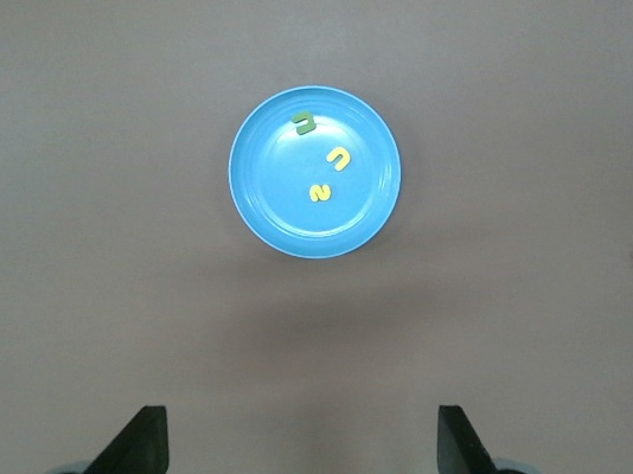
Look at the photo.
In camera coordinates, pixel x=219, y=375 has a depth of 613 mm.
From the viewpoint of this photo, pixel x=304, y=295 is 585 mm away.
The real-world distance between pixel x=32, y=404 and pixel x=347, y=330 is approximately 442 mm.
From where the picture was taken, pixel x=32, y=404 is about 631 mm away.
